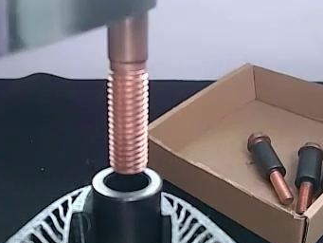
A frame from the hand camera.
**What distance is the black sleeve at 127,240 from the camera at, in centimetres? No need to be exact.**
11 centimetres

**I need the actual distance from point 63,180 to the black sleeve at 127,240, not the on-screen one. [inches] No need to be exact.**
12 inches

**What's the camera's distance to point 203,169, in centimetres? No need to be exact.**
31 centimetres

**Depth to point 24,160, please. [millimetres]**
440 millimetres

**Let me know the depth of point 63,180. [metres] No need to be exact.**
0.40 metres

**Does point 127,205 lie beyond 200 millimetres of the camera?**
no

